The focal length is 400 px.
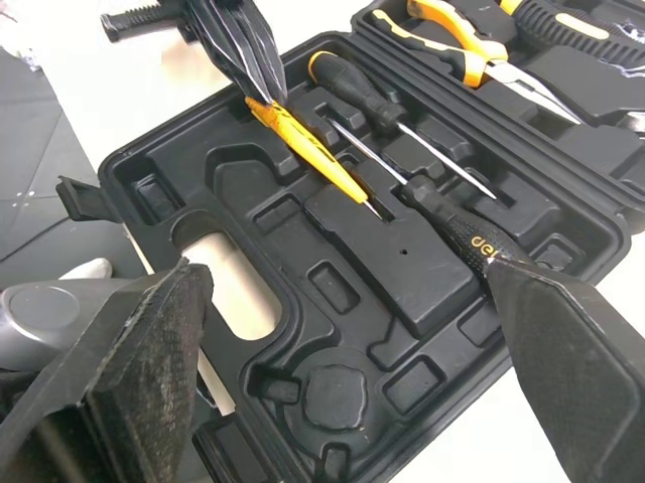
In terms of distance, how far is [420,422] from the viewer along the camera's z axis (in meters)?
0.158

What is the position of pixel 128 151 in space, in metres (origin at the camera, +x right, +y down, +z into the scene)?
(-0.121, -0.054, 0.245)

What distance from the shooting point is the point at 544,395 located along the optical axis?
7.6 centimetres

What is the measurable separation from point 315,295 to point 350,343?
0.030m

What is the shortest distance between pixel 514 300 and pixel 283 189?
0.556 feet

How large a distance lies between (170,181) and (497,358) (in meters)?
0.198

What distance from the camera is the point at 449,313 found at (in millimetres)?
190

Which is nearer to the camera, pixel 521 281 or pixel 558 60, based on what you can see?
pixel 521 281

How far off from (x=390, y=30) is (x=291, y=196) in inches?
5.48

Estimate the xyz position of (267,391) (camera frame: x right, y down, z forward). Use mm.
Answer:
(-24, 66, 170)

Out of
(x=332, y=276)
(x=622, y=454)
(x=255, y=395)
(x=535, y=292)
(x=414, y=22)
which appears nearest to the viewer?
(x=622, y=454)

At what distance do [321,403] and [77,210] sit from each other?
15.2 cm

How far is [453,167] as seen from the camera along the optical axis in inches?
8.82

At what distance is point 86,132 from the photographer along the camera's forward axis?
0.304 meters

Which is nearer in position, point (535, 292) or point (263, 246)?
point (535, 292)

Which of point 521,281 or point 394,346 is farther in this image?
point 394,346

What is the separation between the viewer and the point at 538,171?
20.8cm

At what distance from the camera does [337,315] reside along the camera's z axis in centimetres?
19.6

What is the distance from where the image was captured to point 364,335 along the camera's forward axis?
0.190m

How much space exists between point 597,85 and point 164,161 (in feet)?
0.876

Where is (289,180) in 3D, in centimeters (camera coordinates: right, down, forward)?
(-2.0, -3.5, 23.7)

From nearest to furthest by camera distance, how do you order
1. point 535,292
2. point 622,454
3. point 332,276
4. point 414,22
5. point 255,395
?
point 622,454
point 535,292
point 255,395
point 332,276
point 414,22

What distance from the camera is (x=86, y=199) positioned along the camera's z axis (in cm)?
21.0
